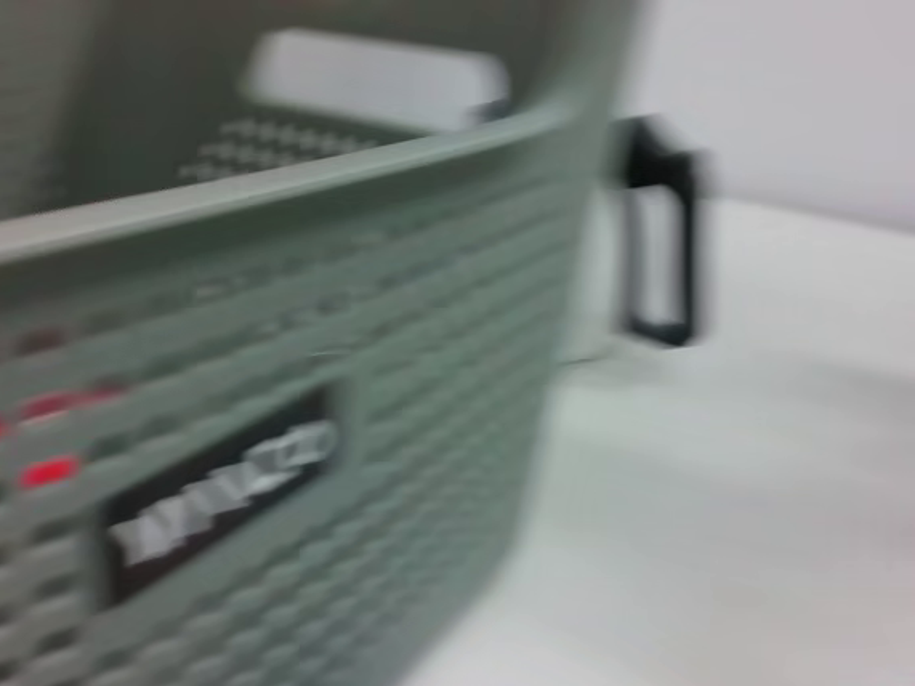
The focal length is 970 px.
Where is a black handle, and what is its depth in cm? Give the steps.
Pixel: (652, 164)
Opposite edges: (659, 137), (659, 342)
Span in pixels = 342 - 137 = 205 px
Real span ≈ 9.8 cm
Depth = focal length * real span / span in pixels = 970 * 9.8 / 205 = 46.4 cm
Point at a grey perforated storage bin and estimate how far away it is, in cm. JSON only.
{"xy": [215, 423], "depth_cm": 16.8}
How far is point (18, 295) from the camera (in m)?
0.129
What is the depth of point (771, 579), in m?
0.342
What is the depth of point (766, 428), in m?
0.444
